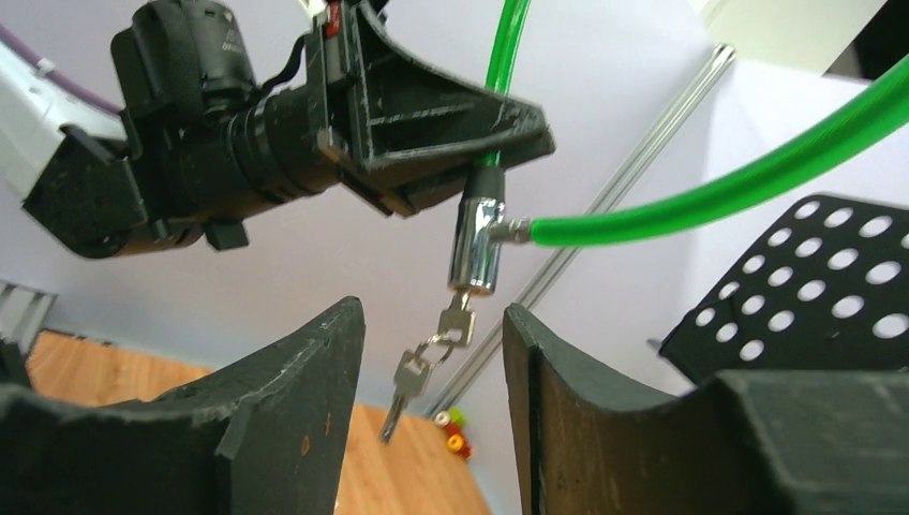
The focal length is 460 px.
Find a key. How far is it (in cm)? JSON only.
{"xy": [459, 317], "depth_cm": 19.3}
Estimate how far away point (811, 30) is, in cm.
132.1
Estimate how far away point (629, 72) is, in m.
0.825
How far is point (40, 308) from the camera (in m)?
0.584
